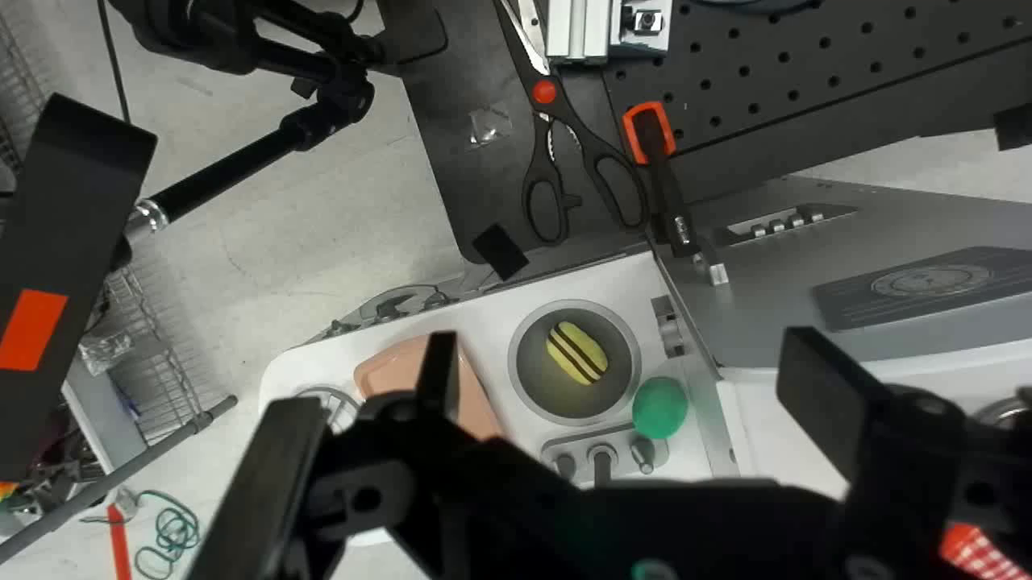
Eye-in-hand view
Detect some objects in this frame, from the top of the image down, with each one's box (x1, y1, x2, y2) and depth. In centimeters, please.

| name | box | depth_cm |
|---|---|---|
| black scissors | [494, 0, 649, 245] | 42.7 |
| wire metal basket | [106, 268, 211, 445] | 147.0 |
| gray metal bowl | [509, 300, 641, 426] | 76.6 |
| yellow striped toy | [547, 321, 608, 385] | 74.9 |
| green ball | [632, 377, 689, 439] | 69.1 |
| green cord | [80, 490, 200, 580] | 163.3 |

